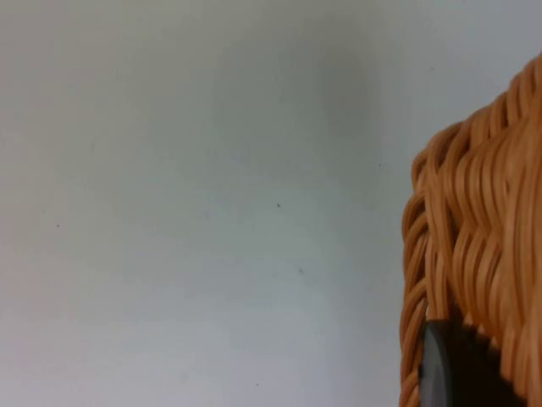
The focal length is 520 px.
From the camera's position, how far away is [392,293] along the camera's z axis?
1.637 ft

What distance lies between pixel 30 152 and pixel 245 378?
238mm

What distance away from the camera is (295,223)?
1.497 ft

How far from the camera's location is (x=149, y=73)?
40.7cm

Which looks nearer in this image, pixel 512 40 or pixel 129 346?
pixel 129 346

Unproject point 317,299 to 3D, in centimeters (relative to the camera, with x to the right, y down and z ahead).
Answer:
(3.8, 7.7, 46.2)

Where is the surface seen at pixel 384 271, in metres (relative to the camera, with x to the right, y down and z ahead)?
(0.105, 0.056, 0.496)

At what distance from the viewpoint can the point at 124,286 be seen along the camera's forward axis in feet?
1.28

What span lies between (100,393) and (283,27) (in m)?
0.33

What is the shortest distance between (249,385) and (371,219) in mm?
188

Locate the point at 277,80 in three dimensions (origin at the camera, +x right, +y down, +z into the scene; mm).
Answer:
(3, -116, 457)

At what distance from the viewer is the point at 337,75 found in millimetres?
486

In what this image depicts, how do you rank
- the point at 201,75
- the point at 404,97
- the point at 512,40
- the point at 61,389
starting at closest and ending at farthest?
the point at 61,389 < the point at 201,75 < the point at 404,97 < the point at 512,40

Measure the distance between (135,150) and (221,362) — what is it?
181 mm

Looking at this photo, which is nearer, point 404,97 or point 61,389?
point 61,389

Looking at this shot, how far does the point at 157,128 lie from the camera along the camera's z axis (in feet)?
1.33

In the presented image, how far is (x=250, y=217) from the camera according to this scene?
0.44 m

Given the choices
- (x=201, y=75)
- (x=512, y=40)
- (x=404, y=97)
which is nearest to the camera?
(x=201, y=75)

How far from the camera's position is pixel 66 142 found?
377mm

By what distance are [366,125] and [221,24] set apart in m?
0.16

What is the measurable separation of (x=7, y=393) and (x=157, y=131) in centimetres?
21.1

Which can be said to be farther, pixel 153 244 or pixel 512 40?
pixel 512 40

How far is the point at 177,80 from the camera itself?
1.366ft
